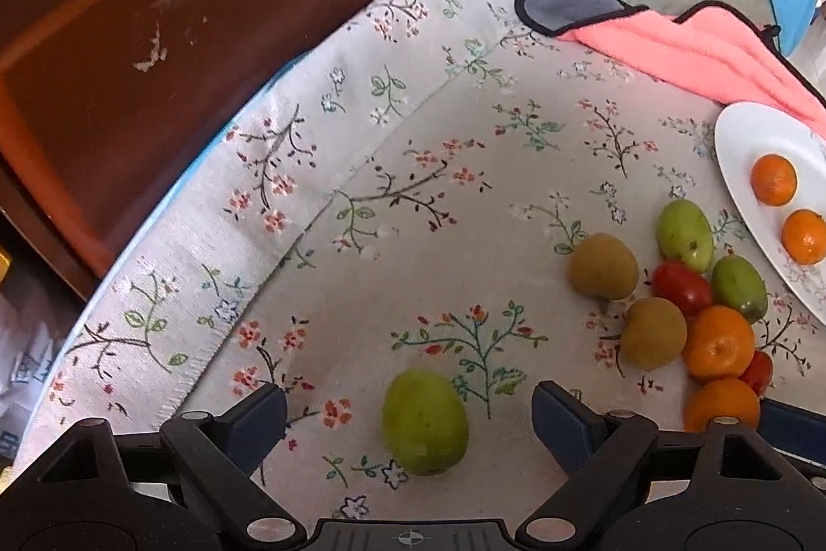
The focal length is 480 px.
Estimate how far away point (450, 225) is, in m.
0.21
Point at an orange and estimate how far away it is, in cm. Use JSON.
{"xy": [722, 340], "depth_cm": 16.4}
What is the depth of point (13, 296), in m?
0.26
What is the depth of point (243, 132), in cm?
18.8
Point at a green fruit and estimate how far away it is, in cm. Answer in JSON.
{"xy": [423, 409], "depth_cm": 14.7}
